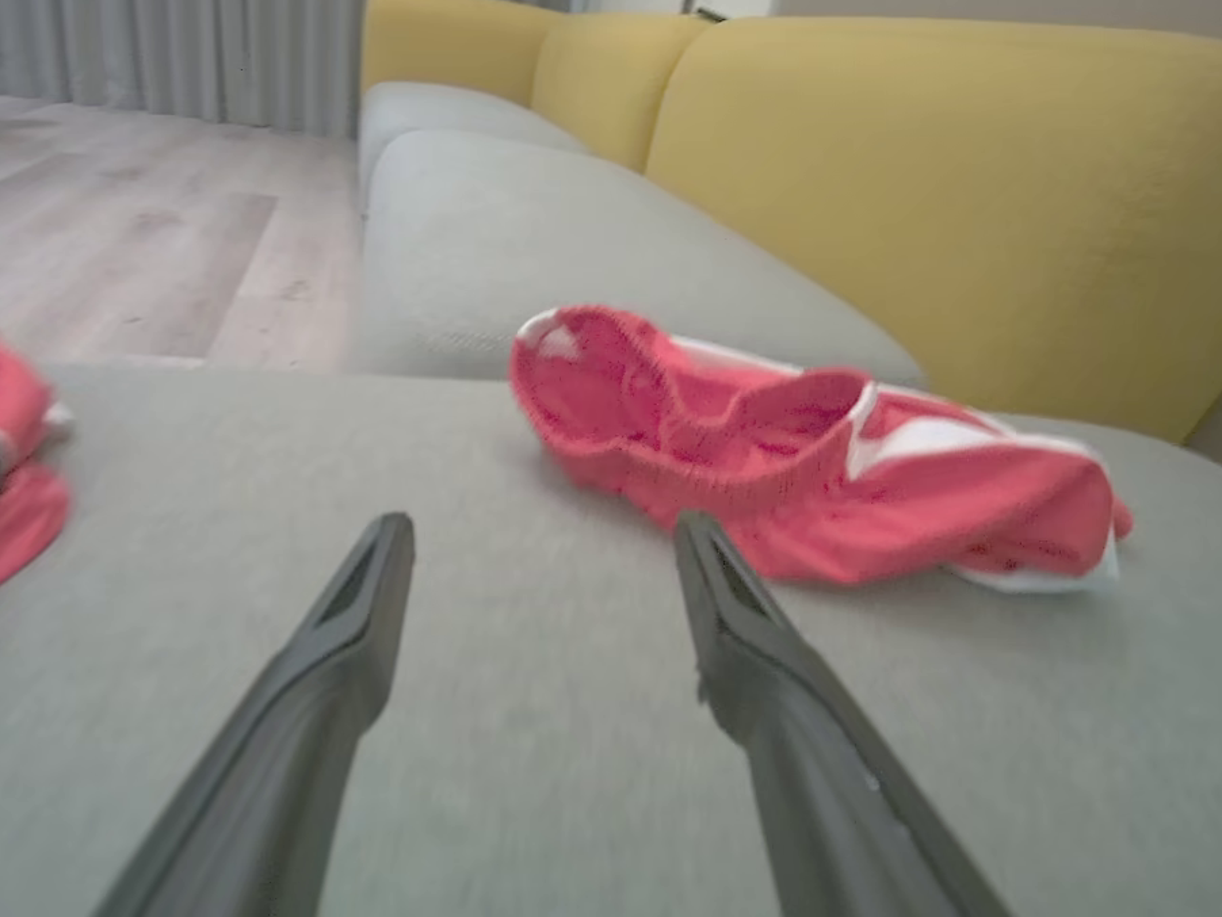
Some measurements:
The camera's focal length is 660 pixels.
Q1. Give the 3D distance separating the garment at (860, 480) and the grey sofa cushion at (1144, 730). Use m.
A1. Roughly 0.120 m in a straight line.

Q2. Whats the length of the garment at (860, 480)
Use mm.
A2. Looks like 224 mm.

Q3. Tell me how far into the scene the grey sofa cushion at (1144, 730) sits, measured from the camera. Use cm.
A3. The camera is 21.0 cm from the grey sofa cushion at (1144, 730).

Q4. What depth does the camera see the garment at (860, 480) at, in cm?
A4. Roughly 24.5 cm.

